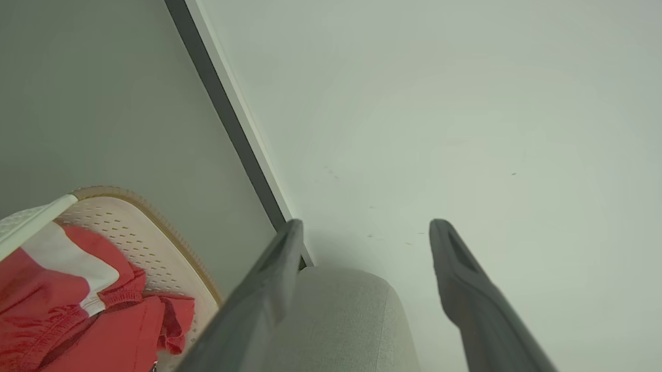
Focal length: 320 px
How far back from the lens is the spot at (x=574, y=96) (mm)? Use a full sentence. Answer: Seen from the camera, the spot at (x=574, y=96) lies at a depth of 326 mm.
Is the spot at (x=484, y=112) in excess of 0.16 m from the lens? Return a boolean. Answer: True
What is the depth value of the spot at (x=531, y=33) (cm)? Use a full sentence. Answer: The depth of the spot at (x=531, y=33) is 31.4 cm.
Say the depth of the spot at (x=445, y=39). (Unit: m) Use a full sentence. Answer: The spot at (x=445, y=39) has a depth from the camera of 0.348 m.
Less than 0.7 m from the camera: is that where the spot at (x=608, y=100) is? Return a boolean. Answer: True
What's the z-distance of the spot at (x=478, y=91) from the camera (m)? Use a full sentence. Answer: The spot at (x=478, y=91) lies at roughly 0.358 m from the camera.
